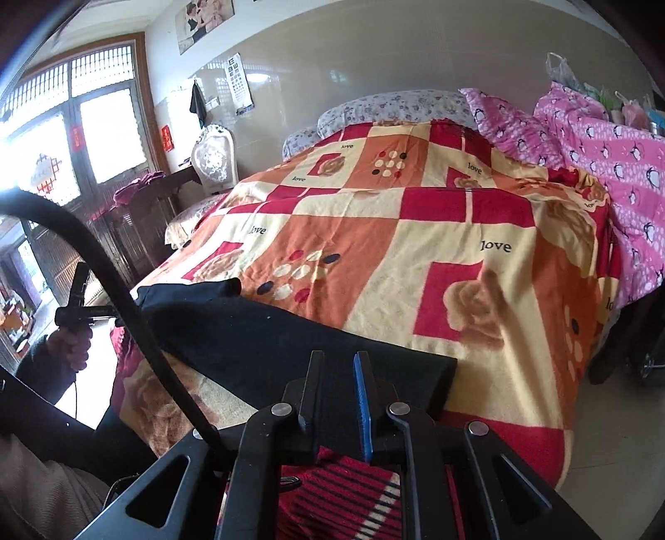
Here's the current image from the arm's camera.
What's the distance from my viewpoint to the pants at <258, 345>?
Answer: Its depth is about 0.270 m.
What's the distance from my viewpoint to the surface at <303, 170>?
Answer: Its depth is about 0.948 m.
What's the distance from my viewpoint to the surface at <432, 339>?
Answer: Its depth is about 0.254 m.
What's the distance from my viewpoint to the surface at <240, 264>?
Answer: Its depth is about 0.495 m.
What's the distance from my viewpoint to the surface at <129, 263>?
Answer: Its depth is about 1.964 m.
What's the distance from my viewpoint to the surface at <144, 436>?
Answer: Its depth is about 0.215 m.
